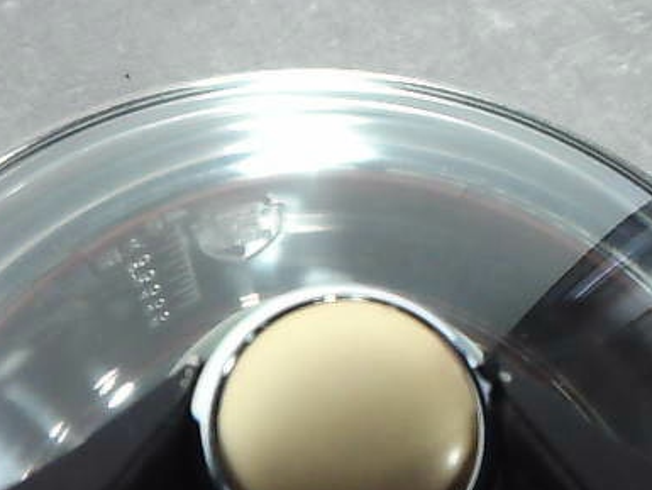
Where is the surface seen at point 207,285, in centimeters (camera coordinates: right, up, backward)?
(-2.9, -1.0, -18.9)

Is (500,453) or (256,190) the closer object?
(500,453)

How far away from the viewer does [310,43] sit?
0.427 m

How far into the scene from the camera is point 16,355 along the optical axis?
17.6 cm

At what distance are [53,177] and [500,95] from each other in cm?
28.1

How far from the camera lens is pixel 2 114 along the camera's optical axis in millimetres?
399

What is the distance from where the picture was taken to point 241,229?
191 mm

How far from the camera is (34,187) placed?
182 millimetres

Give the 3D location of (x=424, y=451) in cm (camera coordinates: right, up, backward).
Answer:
(1.3, -2.7, -10.1)

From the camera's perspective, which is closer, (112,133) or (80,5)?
(112,133)

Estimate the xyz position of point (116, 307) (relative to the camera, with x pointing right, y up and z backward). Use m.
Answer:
(-0.050, -0.015, -0.184)

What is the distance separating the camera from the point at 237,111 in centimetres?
19.4

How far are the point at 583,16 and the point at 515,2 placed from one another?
39 millimetres

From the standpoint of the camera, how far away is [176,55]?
42.1cm

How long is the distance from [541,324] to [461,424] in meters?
0.088

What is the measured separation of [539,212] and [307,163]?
0.192ft

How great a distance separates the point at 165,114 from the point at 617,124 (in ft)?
0.925

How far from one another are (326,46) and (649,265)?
11.19 inches

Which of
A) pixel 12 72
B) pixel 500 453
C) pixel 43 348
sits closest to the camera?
pixel 500 453

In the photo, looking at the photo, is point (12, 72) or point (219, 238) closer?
point (219, 238)

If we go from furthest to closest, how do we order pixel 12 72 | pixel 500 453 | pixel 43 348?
pixel 12 72 → pixel 43 348 → pixel 500 453

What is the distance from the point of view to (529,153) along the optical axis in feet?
0.626

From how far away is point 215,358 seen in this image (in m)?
0.110
